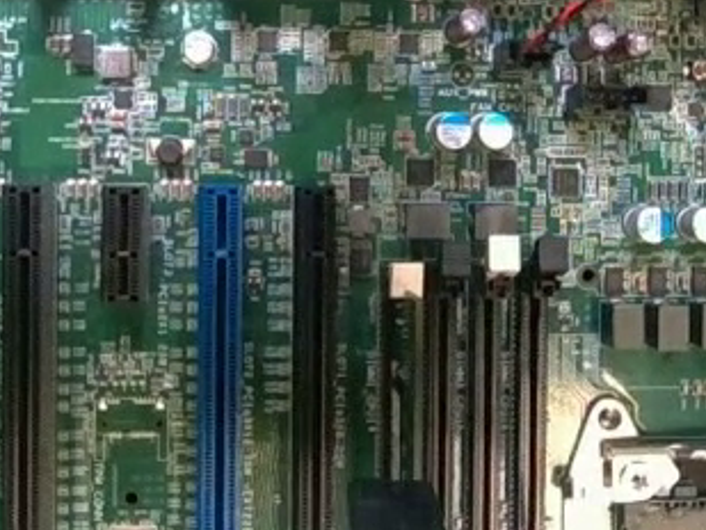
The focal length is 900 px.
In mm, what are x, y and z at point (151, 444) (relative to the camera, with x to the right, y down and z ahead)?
(-44, 39, 201)

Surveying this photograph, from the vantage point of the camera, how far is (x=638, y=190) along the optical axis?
20.7cm

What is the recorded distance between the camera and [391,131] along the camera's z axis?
20.0cm

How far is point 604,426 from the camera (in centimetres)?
21.2

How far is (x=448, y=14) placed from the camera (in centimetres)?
19.9

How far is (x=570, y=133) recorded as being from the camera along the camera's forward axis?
20.4 centimetres

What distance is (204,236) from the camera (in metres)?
0.189

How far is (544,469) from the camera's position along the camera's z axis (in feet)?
0.683

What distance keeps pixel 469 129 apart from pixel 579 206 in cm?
3.3

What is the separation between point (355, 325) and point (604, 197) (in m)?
0.064

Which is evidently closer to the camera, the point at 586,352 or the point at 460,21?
the point at 460,21

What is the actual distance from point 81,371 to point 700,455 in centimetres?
13.8

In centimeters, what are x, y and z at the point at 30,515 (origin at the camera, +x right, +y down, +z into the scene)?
(-6.8, 5.3, 19.3)

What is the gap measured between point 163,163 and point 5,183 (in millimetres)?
34

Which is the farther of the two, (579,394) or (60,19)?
(579,394)

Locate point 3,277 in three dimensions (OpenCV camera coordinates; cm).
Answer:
(-7.4, 0.3, 18.8)

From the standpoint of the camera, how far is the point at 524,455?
20.7 centimetres

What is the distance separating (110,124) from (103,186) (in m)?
0.016

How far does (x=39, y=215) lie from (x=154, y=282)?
2.9 cm

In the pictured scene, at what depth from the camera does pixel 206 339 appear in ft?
0.630
